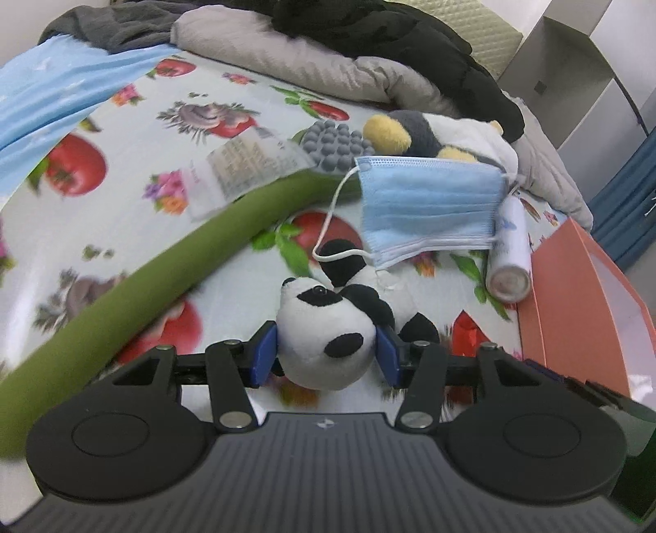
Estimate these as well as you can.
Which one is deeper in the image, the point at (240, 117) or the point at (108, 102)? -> The point at (240, 117).
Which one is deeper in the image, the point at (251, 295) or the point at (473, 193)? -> The point at (473, 193).
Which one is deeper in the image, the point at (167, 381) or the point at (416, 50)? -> The point at (416, 50).
